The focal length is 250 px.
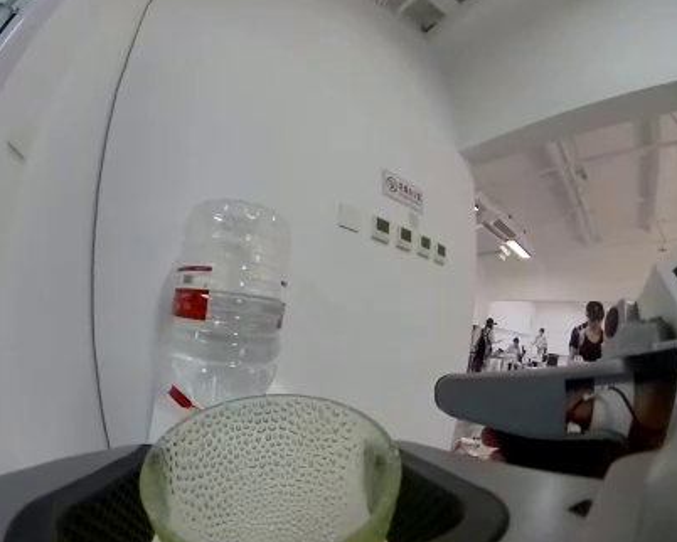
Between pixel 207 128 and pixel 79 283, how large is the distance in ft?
1.906

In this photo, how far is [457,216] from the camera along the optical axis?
4.785 ft

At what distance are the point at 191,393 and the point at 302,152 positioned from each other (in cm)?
82.7

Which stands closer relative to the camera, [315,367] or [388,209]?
[315,367]

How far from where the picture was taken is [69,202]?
0.417 meters

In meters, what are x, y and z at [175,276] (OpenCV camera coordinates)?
(-0.417, 0.004, 0.571)

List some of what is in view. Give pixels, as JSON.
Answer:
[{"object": "pale green dimpled glass cup", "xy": [271, 517]}]

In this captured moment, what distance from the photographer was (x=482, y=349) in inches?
231.92

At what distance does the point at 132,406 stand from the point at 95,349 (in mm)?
183

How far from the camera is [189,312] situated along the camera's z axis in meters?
0.410

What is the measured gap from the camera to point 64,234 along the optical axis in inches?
15.85

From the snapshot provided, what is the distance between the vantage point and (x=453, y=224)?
4.660 ft

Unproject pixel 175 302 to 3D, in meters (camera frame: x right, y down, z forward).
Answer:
(-0.320, 0.055, 0.432)

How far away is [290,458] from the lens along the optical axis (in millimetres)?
88

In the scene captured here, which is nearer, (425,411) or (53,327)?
(53,327)

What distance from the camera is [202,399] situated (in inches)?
15.92

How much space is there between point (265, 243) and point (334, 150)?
62.1 cm

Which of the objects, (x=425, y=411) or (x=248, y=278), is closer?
(x=248, y=278)
